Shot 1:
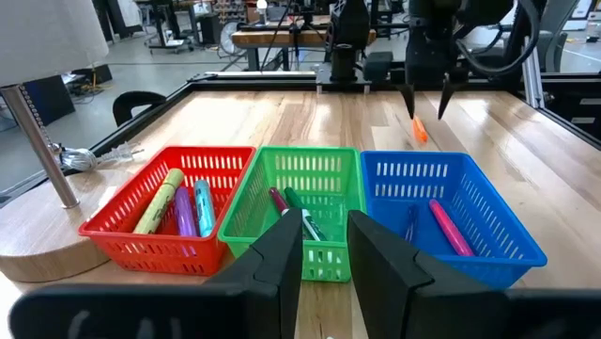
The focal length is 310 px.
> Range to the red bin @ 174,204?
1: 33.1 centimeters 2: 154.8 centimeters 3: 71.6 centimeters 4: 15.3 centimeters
1
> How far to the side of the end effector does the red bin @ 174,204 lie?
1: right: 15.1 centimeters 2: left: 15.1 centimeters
2
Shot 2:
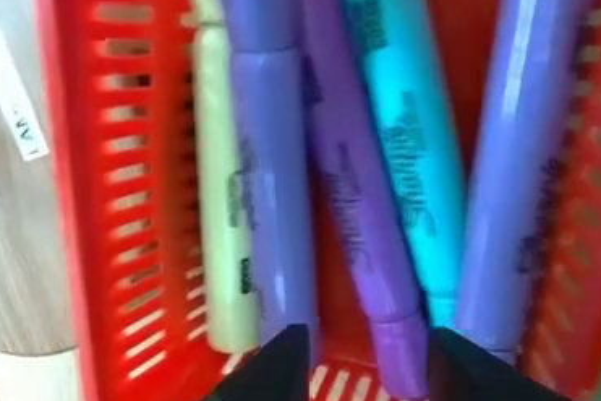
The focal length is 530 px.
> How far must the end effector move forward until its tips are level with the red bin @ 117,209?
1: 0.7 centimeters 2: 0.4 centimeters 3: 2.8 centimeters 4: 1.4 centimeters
3
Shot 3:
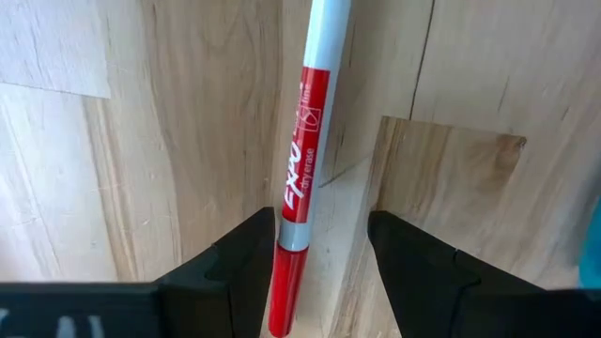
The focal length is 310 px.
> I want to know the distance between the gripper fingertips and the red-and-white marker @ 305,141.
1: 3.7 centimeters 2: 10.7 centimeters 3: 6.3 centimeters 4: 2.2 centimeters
1
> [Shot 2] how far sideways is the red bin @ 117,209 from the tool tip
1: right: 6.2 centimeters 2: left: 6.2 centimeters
2
